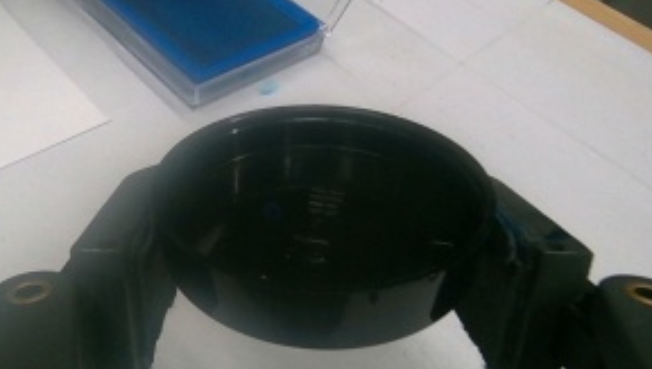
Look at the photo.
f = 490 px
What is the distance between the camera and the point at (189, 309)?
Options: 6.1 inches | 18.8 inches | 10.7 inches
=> 6.1 inches
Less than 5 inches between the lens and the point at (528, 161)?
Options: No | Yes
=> No
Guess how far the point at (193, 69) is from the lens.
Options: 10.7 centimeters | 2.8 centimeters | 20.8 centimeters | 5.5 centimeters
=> 20.8 centimeters
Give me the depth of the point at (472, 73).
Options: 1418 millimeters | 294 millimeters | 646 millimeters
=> 294 millimeters
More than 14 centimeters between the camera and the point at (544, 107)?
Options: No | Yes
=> Yes
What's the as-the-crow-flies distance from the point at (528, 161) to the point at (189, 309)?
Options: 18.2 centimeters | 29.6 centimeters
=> 18.2 centimeters
